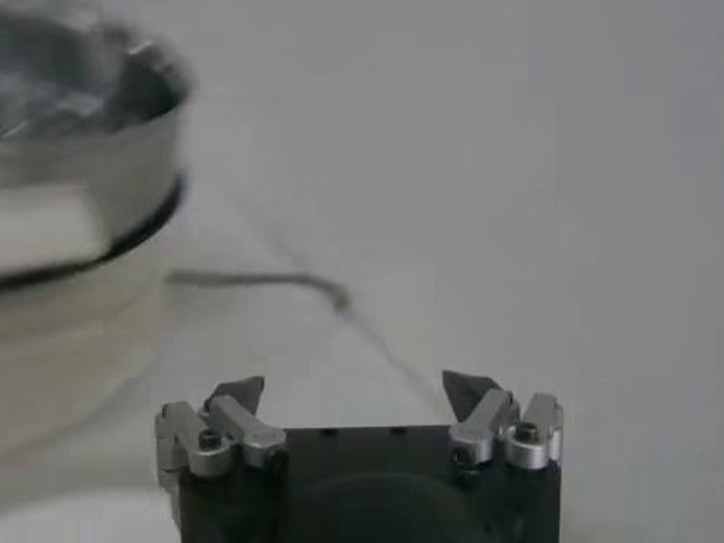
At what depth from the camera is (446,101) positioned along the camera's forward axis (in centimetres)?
41.6

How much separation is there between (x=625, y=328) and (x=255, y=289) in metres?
0.35

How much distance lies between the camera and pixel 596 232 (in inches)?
14.46

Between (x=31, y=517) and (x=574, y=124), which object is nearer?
(x=31, y=517)

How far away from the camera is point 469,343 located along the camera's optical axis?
0.46 m

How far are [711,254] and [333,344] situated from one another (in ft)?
1.05

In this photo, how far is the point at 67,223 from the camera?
0.21 metres

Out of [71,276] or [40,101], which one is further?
[40,101]

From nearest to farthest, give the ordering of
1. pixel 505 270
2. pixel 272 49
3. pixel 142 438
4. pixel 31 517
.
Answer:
pixel 31 517 < pixel 142 438 < pixel 505 270 < pixel 272 49

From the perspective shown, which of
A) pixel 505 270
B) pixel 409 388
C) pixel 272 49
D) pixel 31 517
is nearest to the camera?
pixel 31 517

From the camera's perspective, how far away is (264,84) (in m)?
0.56

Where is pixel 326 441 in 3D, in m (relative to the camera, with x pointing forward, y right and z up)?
(0.152, -0.011, -0.054)

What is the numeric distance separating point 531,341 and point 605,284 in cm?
8.1

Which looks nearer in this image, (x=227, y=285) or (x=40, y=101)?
(x=40, y=101)

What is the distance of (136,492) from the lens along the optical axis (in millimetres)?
293

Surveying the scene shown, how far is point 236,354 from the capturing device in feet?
1.46

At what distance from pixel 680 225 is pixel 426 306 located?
0.22 metres

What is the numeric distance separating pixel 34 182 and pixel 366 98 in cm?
31.9

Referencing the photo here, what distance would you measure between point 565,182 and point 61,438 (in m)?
0.41

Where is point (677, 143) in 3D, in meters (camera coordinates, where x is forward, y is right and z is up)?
(0.322, 0.204, 0.082)

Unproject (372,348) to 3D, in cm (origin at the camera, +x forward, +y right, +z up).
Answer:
(50.6, 1.0, -8.1)

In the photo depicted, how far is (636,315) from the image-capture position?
365mm

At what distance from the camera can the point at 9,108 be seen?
0.37m
